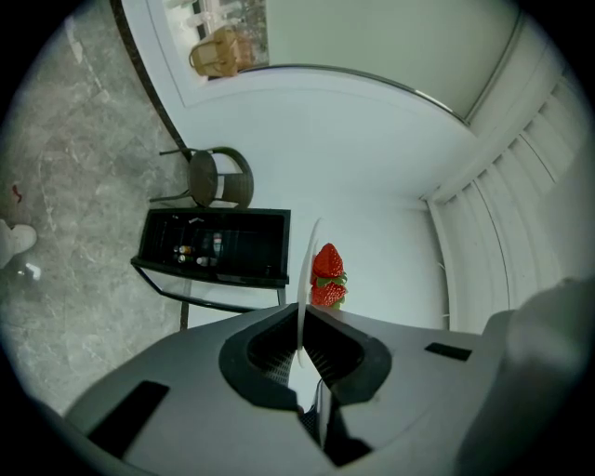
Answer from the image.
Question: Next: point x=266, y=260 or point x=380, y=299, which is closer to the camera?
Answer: Looks like point x=266, y=260.

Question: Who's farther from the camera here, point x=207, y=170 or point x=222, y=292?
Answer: Point x=222, y=292 sits farther back.

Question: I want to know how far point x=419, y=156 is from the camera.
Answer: It's roughly 909 millimetres from the lens.

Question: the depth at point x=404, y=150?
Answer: 894 millimetres, roughly.

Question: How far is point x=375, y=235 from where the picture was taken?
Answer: Point x=375, y=235 sits about 1326 millimetres away.

